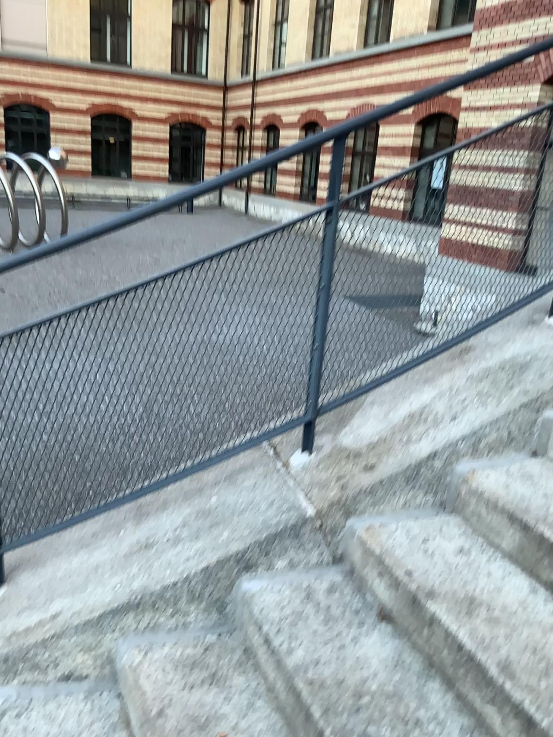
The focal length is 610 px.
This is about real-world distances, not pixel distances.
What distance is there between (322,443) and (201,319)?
597 mm

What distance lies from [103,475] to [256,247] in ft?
2.69

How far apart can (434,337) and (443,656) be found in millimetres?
1003

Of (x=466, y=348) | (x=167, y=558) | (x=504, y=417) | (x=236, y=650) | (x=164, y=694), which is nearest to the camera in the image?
(x=164, y=694)

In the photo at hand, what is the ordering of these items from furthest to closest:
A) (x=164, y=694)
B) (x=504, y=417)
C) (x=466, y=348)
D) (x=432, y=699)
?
(x=466, y=348), (x=504, y=417), (x=164, y=694), (x=432, y=699)

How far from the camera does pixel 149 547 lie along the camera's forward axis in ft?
5.94

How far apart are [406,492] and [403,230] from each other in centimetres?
78

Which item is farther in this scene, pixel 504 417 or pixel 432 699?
pixel 504 417

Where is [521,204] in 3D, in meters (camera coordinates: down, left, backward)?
(-0.51, -0.81, -2.01)

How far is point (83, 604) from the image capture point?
164cm

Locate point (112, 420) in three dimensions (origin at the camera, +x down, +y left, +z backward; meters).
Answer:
(0.18, 0.48, -1.79)

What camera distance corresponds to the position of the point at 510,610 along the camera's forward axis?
1449mm

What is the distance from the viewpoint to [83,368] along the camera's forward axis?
1.73m

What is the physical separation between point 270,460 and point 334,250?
2.36 ft

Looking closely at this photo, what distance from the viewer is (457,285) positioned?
1.99 metres

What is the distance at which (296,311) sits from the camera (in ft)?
5.99

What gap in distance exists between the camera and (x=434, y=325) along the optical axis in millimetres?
2018

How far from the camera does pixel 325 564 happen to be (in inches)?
68.2

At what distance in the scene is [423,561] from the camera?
1.61 metres

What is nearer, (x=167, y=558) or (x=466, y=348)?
(x=167, y=558)

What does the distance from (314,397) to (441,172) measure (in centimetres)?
78

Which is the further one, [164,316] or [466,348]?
[466,348]

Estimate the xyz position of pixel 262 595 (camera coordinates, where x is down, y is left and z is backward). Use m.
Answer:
(0.65, 0.04, -1.68)
